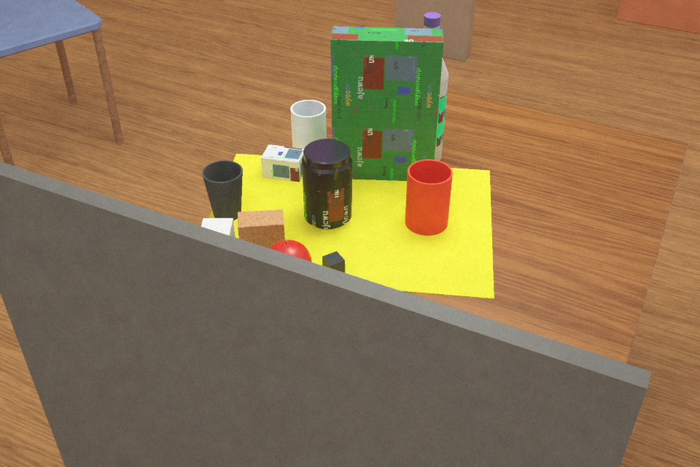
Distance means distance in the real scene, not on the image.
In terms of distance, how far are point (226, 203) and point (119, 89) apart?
1.912 meters

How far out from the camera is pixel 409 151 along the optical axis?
149.1 centimetres

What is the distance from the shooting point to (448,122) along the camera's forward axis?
1.715m

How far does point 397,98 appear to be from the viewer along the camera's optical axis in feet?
4.671

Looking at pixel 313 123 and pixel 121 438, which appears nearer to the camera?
pixel 121 438

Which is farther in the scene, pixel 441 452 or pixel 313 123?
pixel 313 123

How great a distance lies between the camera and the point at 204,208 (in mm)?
2480

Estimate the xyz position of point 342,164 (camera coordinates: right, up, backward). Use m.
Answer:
(-0.013, 0.118, -1.337)

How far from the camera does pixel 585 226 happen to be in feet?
4.669

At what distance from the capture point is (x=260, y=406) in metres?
0.886

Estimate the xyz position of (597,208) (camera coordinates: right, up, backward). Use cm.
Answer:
(46.4, 4.7, -146.7)

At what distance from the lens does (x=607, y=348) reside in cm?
118.6

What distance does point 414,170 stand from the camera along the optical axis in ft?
4.563

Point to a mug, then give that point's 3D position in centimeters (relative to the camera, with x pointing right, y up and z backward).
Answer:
(428, 197), at (13.5, 6.2, -134.7)

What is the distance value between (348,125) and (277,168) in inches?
6.68

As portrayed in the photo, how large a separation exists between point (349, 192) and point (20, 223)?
0.622 meters

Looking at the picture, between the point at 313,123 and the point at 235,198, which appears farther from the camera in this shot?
the point at 313,123

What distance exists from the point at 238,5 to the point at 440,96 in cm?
253.6
